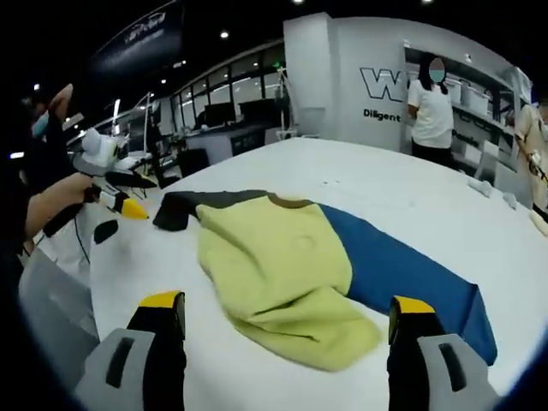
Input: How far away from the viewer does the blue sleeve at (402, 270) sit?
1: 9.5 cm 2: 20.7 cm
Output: 2
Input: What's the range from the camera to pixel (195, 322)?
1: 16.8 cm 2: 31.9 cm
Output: 1
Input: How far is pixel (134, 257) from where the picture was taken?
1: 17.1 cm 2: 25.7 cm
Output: 2
